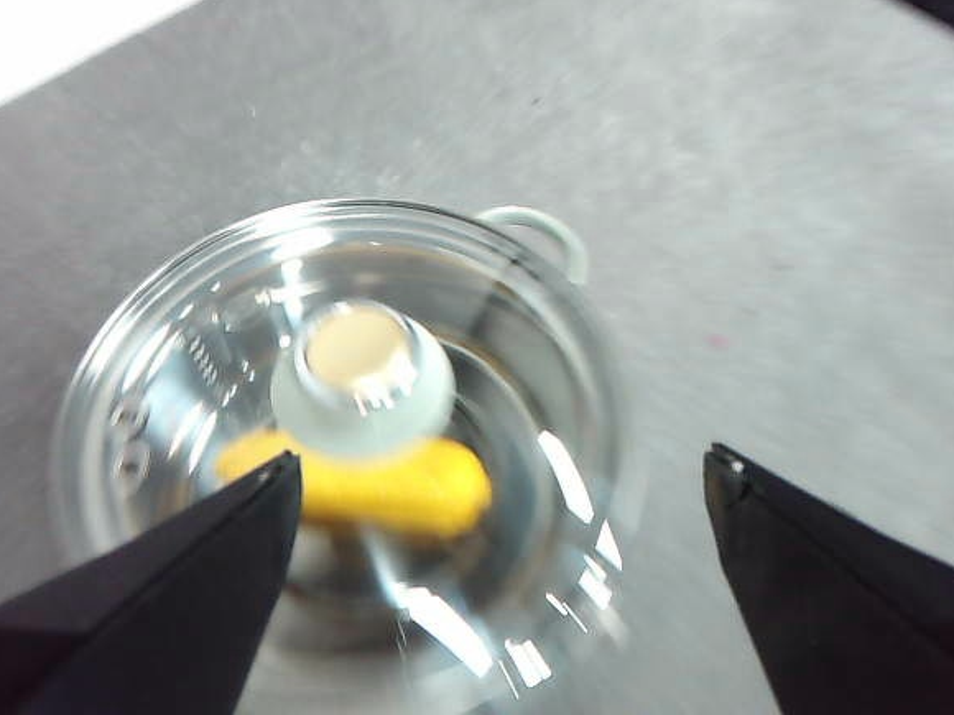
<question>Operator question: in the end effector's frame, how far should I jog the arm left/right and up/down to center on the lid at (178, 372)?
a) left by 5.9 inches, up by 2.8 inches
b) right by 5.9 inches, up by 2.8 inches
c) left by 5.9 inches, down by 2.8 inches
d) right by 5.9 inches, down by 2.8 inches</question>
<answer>c)</answer>
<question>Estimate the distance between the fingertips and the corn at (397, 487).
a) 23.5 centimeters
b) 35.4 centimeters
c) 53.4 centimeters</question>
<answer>a)</answer>
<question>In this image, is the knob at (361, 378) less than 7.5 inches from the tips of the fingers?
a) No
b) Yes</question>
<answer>b)</answer>
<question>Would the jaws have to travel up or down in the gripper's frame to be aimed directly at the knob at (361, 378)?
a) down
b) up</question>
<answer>a)</answer>
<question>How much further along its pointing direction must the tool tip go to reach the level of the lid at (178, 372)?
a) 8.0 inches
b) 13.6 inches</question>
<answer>a)</answer>
